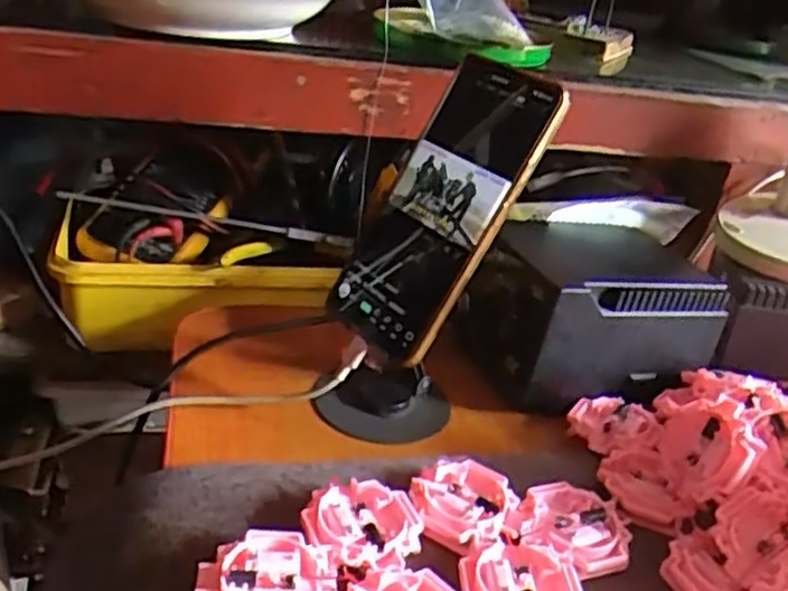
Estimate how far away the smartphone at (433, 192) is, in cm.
42.3
